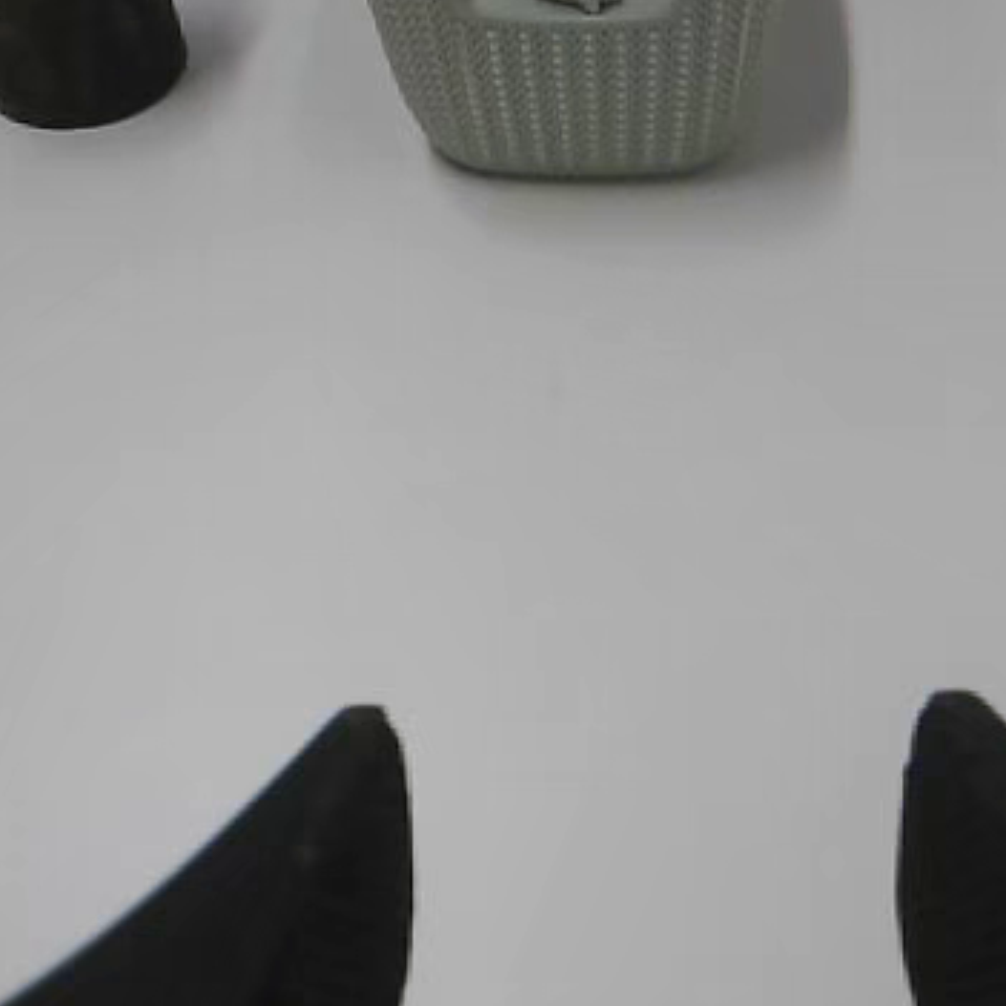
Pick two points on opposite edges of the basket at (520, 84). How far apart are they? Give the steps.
Physical span ≈ 12.8 cm
Opposite edges: (379, 30), (766, 30)
Apparent span = 766 - 379 = 387 px
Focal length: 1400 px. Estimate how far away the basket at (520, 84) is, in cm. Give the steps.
Depth = focal length * physical span / apparent span = 1400 * 12.8 / 387 = 46.3 cm
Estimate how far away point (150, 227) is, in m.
0.49
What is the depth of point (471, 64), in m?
0.46
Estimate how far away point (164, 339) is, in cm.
46.2
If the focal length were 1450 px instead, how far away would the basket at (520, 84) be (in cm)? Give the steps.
Depth = focal length * physical span / apparent span = 1450 * 12.8 / 387 = 48.0 cm
